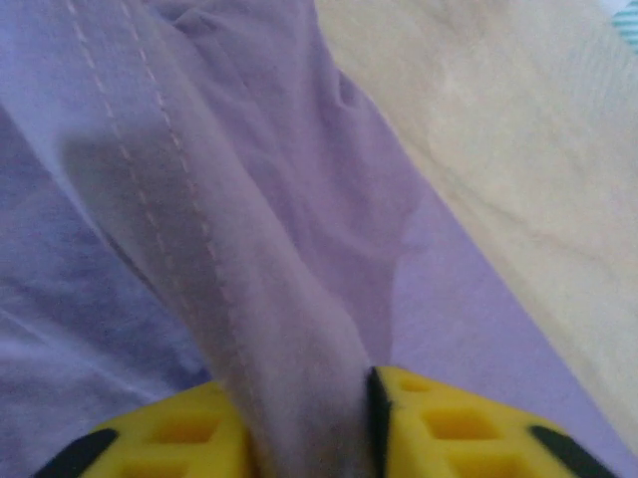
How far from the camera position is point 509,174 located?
0.254 metres

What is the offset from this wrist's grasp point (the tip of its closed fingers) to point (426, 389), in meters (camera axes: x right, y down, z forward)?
(0.021, -0.005, -0.015)

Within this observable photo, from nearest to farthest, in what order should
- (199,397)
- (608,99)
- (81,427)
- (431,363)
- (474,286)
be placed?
(199,397), (81,427), (431,363), (474,286), (608,99)

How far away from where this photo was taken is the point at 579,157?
0.961ft

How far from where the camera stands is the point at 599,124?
32.3 centimetres

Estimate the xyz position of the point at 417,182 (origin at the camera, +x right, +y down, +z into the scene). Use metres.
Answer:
(0.054, -0.030, 0.205)

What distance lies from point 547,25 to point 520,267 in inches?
10.13

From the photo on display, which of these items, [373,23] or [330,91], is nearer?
[330,91]

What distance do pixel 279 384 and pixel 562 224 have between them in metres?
0.255

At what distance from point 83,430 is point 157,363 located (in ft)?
0.094

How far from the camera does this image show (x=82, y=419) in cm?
12.5

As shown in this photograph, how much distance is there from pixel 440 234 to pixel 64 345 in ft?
0.549

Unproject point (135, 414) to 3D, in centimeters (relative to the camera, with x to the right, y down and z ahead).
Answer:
(-3.2, 3.1, 6.9)

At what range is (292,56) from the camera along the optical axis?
0.621 feet

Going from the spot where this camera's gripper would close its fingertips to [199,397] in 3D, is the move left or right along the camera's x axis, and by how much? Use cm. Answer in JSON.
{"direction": "left", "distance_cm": 2.4}

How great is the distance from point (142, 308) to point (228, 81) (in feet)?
0.356

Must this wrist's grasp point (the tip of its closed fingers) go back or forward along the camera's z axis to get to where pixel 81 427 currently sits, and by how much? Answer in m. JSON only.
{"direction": "forward", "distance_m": 0.031}

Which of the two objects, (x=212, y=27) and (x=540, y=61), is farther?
(x=540, y=61)

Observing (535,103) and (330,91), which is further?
(535,103)

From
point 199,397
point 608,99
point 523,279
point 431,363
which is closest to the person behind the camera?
point 199,397

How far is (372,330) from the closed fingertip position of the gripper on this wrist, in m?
0.076

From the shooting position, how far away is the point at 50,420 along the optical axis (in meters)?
0.122

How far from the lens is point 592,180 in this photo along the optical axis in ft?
0.949

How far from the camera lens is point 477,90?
272 mm

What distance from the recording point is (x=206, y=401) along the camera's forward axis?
0.242ft

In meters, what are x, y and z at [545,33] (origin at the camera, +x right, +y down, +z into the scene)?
(0.204, -0.183, 0.342)

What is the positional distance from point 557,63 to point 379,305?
0.300 metres
